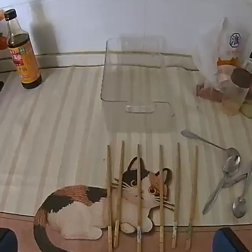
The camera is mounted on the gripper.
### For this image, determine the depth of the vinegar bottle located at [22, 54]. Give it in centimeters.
It's 53.8 cm away.

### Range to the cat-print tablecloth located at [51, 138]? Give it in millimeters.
Its depth is about 517 mm.

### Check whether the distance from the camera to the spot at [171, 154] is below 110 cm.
Yes.

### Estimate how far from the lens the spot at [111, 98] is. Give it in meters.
0.594 m, roughly.

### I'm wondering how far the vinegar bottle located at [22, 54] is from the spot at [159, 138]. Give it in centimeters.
Estimated: 39.6 cm.

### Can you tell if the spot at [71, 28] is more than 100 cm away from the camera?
No.

